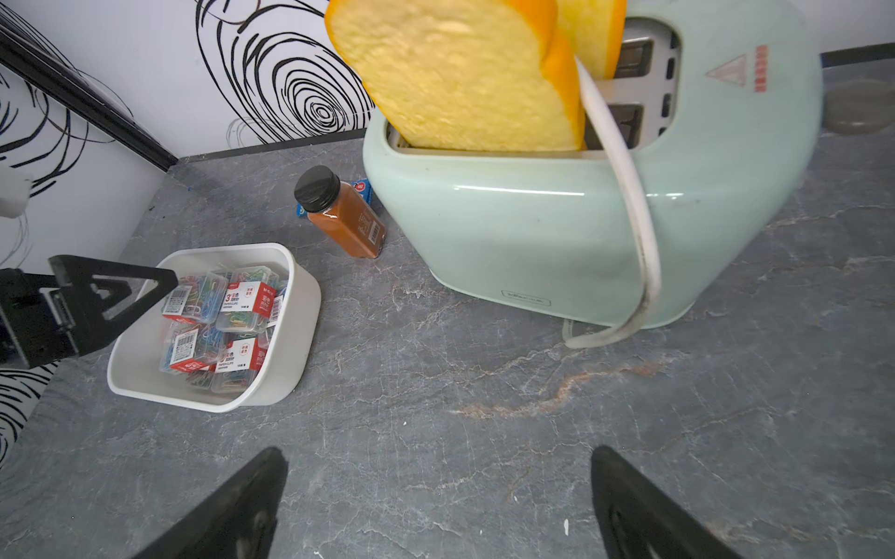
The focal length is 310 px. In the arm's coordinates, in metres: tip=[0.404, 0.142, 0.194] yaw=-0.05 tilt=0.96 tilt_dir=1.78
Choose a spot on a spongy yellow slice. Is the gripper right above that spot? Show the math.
Spongy yellow slice: pixel (467, 72)
Where the gripper would land: (518, 447)
Gap right in the picture ≈ 0.019 m (measured parallel to the ground, though from here the point appears left of the landing spot)
Gap up in the picture ≈ 0.128 m
Picture right, in the arm's axes = (cos(yaw), sin(yaw)) = (cos(-0.05), sin(-0.05)) = (0.999, -0.050)
Picture up, in the arm's axes = (-sin(yaw), cos(yaw)) = (0.050, 0.999)
Move = gap right × picture right + gap up × picture up = 0.019 × (0.999, -0.050) + 0.128 × (0.050, 0.999) = (0.025, 0.127) m
Target = tip + move = (0.404, 0.142) + (0.025, 0.127) = (0.429, 0.269) m
Distance to move = √(0.025² + 0.127²) = 0.129 m
Lined up (within 0.02 m)? 0.129 ≥ 0.02, so no
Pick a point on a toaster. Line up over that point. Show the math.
Toaster: pixel (514, 224)
Where the gripper would land: (518, 447)
Gap right in the picture ≈ 0.026 m
Gap up in the picture ≈ 0.103 m
Picture right, in the arm's axes = (cos(yaw), sin(yaw)) = (cos(-0.05), sin(-0.05)) = (0.999, -0.050)
Picture up, in the arm's axes = (-sin(yaw), cos(yaw)) = (0.050, 0.999)
Move = gap right × picture right + gap up × picture up = 0.026 × (0.999, -0.050) + 0.103 × (0.050, 0.999) = (0.031, 0.102) m
Target = tip + move = (0.404, 0.142) + (0.031, 0.102) = (0.435, 0.244) m
Distance to move = √(0.031² + 0.102²) = 0.107 m
Lined up already (within 0.02 m)? 0.107 ≥ 0.02, so no
